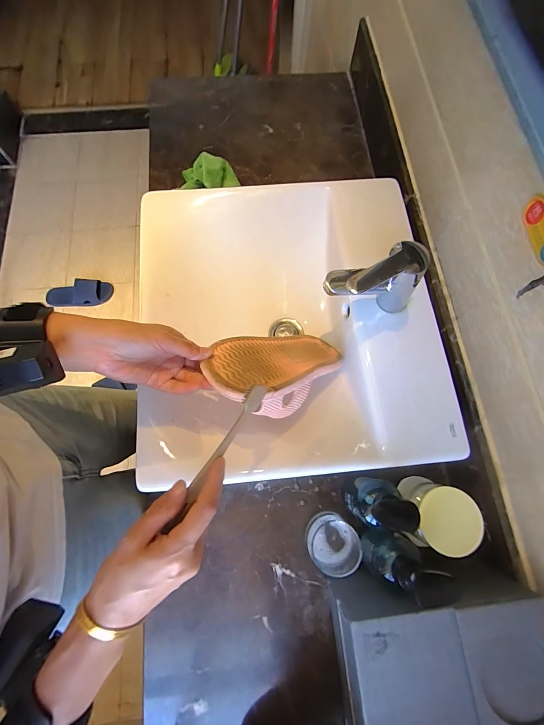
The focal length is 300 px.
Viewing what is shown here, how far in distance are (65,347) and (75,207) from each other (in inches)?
60.01

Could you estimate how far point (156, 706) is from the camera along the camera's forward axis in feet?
1.367

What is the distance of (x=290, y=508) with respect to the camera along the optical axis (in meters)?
0.493

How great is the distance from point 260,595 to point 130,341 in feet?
1.408

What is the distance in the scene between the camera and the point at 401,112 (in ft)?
1.895

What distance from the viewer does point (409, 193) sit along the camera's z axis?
0.547m

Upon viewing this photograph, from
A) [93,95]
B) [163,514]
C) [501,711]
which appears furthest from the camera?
[93,95]

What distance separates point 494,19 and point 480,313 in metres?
0.320

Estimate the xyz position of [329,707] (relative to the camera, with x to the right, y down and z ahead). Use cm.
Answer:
(8.2, 48.9, 43.0)

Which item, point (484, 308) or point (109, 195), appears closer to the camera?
point (484, 308)

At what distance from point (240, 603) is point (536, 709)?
35.5 cm

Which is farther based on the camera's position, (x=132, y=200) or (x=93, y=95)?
(x=93, y=95)

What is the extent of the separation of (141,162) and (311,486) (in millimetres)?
1732

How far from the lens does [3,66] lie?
166.8 cm

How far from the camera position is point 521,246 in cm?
35.6

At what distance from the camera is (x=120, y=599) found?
21.3 centimetres

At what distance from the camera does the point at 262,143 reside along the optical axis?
0.723 m

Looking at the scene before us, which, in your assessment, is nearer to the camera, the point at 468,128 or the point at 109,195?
the point at 468,128

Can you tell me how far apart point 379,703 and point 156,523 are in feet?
1.060

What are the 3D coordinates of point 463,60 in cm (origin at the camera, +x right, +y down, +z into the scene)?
(25.3, -39.9, 40.0)

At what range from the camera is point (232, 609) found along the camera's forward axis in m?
0.454

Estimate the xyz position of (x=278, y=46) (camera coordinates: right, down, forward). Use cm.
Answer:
(2.9, -144.9, 139.1)

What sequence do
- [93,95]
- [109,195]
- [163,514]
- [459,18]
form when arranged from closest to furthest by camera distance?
[163,514]
[459,18]
[109,195]
[93,95]
